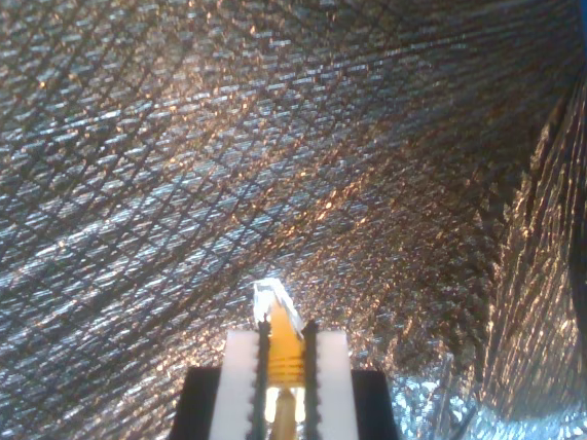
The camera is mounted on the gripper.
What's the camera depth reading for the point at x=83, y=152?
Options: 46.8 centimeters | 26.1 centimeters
26.1 centimeters
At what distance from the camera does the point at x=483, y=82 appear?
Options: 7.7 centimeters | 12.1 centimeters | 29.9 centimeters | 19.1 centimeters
29.9 centimeters
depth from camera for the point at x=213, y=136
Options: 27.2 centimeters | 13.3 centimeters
27.2 centimeters
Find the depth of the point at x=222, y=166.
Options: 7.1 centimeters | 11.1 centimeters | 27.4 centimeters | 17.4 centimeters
27.4 centimeters
